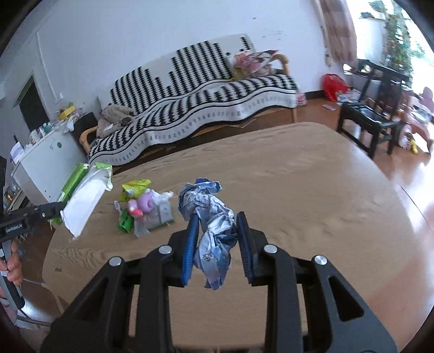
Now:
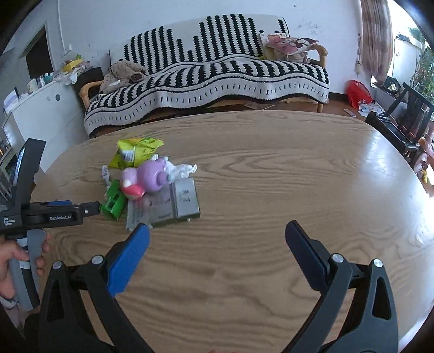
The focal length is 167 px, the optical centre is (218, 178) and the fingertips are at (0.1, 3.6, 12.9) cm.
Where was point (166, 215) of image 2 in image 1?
[156, 223]
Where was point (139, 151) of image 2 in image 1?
[136, 189]
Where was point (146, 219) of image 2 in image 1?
[145, 228]
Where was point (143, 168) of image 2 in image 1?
[139, 199]
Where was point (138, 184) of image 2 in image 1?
[138, 208]
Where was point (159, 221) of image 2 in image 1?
[152, 227]
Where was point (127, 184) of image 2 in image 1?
[132, 209]
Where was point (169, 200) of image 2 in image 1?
[157, 215]
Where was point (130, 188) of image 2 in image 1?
[134, 211]
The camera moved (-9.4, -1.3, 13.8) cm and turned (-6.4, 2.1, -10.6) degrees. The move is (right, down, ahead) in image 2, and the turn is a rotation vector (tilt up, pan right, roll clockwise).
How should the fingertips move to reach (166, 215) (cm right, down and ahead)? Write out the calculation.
Same point in image 1: (156, 223)
Lens distortion: too large to triangulate
Depth by eye ≈ 19.9 cm
Right of the camera ≈ -6.5 cm
Down from the camera ≈ 4.6 cm
Offset = (right, down, depth) − fingertips = (-6.5, 4.6, 19.9) − (0.1, 3.6, 12.9) = (-6.6, 1.0, 7.0) cm
Between the fingers? no
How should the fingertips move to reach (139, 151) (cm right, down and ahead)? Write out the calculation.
Same point in image 1: (136, 189)
Lens distortion: too large to triangulate
Depth by eye ≈ 23.3 cm
Right of the camera ≈ -12.1 cm
Down from the camera ≈ -4.1 cm
Offset = (right, down, depth) − fingertips = (-12.1, -4.1, 23.3) − (0.1, 3.6, 12.9) = (-12.2, -7.7, 10.4) cm
Between the fingers? no
